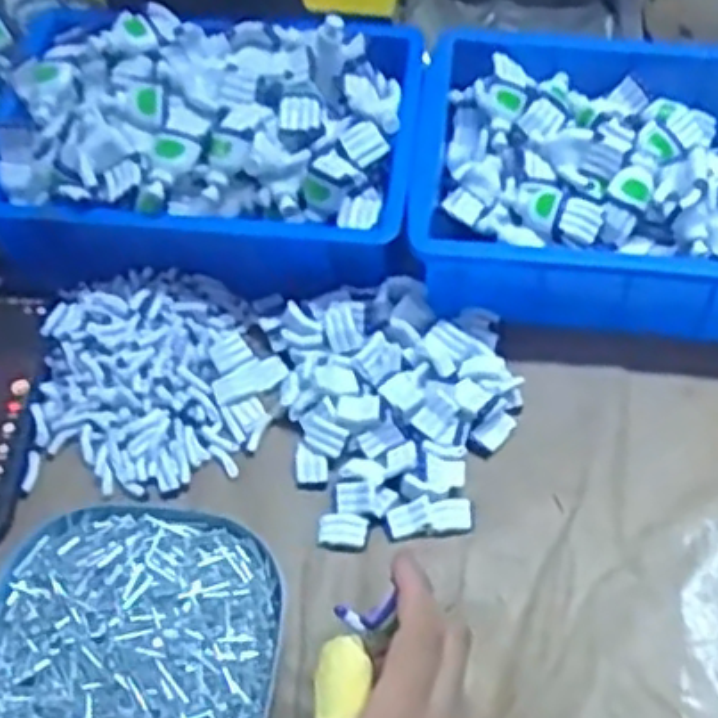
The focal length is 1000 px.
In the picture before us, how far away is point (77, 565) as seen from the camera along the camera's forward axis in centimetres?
50.4

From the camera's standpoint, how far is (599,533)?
0.51m

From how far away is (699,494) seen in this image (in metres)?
0.52

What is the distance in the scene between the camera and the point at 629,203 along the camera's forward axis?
58.7 centimetres

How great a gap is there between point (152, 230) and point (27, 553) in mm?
186

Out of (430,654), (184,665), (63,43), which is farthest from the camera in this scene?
(63,43)

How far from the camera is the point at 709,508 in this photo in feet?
1.70

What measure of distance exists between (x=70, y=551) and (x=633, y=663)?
0.935 ft

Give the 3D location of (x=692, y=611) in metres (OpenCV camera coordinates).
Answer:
(0.167, 0.126, 0.488)

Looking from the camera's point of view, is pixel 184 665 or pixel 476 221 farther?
pixel 476 221

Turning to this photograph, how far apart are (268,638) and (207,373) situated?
0.538 feet

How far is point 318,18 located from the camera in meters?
0.62

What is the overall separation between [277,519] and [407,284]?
156mm

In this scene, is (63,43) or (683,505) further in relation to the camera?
(63,43)

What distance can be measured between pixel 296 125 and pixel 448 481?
217mm

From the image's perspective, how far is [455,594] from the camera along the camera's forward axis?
49.9 cm

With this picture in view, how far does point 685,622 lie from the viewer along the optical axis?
48.6 centimetres

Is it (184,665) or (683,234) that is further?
(683,234)

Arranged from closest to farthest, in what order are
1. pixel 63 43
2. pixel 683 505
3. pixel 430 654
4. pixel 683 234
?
pixel 430 654 < pixel 683 505 < pixel 683 234 < pixel 63 43

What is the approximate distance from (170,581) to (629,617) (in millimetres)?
230

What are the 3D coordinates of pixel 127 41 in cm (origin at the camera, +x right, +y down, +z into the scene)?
(-13.9, -19.1, 62.1)

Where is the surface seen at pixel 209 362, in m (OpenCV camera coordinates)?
(-0.085, 0.002, 0.575)

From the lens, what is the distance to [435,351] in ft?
1.86
